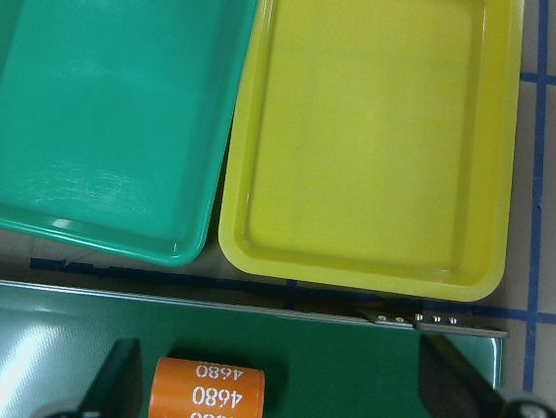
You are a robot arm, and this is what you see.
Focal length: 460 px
In which lateral direction, left or right, does the shallow yellow plastic tray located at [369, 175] sit relative to the gripper?
1: right
2: left
Answer:
1
How far sideways must you move the gripper to be aligned with the orange cylinder located at [189, 388]?
1: right by 5.2 cm
2: left by 5.2 cm
Answer:
2
20 cm forward along the gripper axis — would that still leave it short of the shallow yellow plastic tray?
1: No
2: Yes
Answer:
2
In the wrist-mounted camera's frame, is an up or a down shift needed to point at the orange cylinder located at [189, 388]?
1: down
2: up
Answer:
1
Compute the up-down displacement of the shallow yellow plastic tray from the gripper's pointing axis in the gripper frame.
1: up by 3.1 cm
2: down by 3.1 cm
Answer:
1
Please estimate how far the orange cylinder located at [189, 388] lies ahead of the gripper tips along its pointing axis.
1: 9.0 cm
2: 5.0 cm
3: 16.2 cm
4: 2.7 cm
Answer:
3
